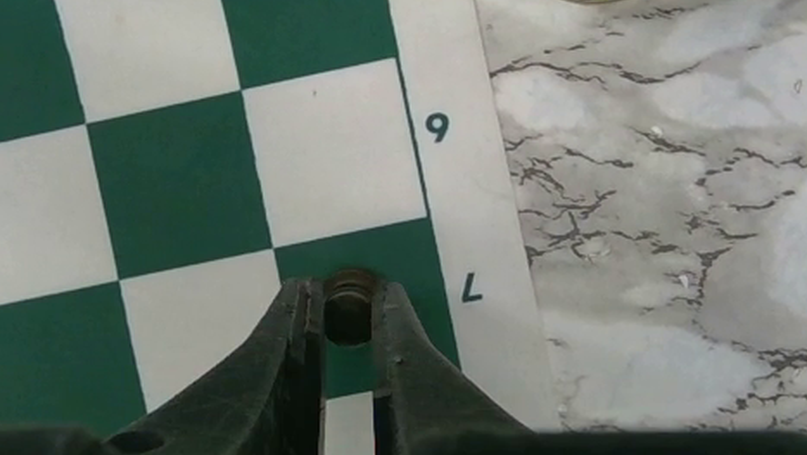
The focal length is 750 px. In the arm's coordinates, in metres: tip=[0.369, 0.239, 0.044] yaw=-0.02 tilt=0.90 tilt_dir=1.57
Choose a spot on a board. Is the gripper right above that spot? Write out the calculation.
Board: pixel (64, 87)
Going straight down, the gripper lands at: (357, 287)
Error right in the picture ≈ -0.068 m
Error up in the picture ≈ 0.047 m
Picture right, in the arm's axes = (cos(yaw), sin(yaw)) = (cos(-0.02), sin(-0.02)) = (1.000, -0.020)
Picture up, in the arm's axes = (-sin(yaw), cos(yaw)) = (0.020, 1.000)
Move = error right · picture right + error up · picture up = -0.068 · (1.000, -0.020) + 0.047 · (0.020, 1.000) = (-0.067, 0.048) m
New position = tip + move = (0.369, 0.239) + (-0.067, 0.048) = (0.302, 0.287) m
Distance to move = √((-0.067)² + 0.048²) = 0.082 m
Lined up (within 0.02 m)? 0.082 ≥ 0.02, so no
